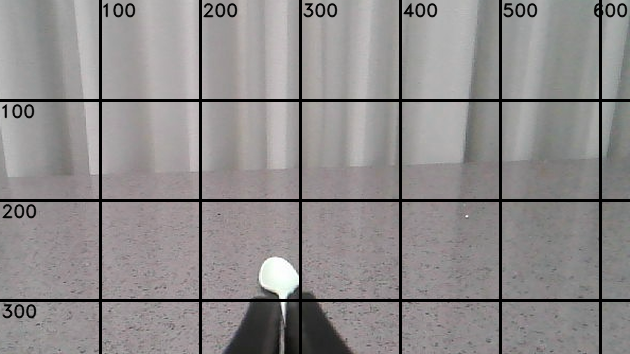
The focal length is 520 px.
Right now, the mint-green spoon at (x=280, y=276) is 30.0 centimeters from the gripper tips.
